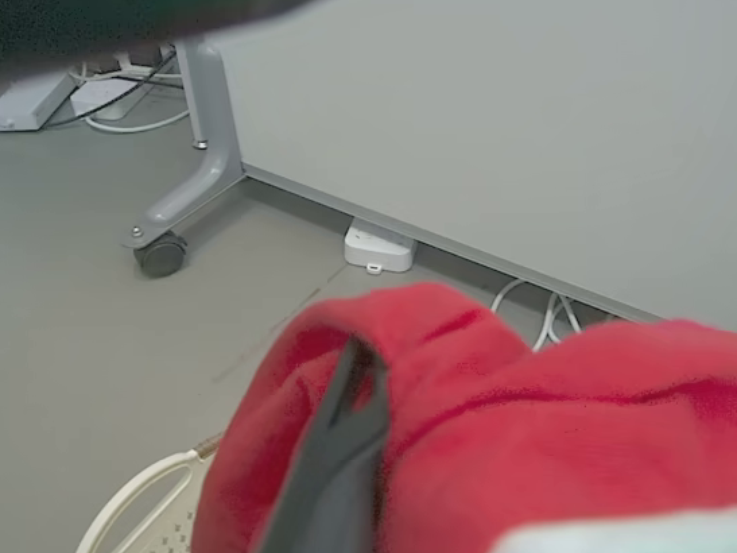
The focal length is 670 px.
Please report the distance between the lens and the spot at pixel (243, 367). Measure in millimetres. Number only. 752
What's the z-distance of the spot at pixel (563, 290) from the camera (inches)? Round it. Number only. 29
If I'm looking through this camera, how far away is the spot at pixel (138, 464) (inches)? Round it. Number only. 26
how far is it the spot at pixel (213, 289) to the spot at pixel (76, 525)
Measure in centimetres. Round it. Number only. 33
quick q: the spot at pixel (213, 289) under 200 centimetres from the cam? Yep
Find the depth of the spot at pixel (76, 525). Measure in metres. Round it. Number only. 0.62
